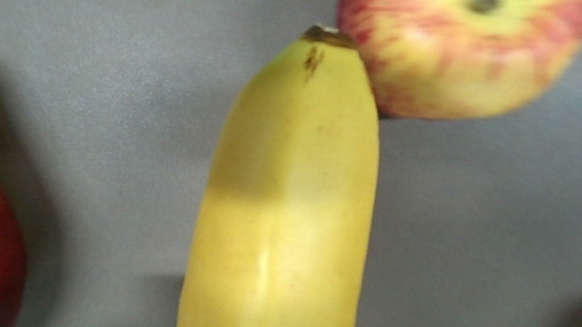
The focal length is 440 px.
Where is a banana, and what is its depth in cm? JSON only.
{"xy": [266, 313], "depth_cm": 9.7}
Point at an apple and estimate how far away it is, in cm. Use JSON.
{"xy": [470, 0], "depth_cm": 11.6}
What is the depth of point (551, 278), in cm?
19.8
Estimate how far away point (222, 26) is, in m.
0.17
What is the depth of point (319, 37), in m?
0.12
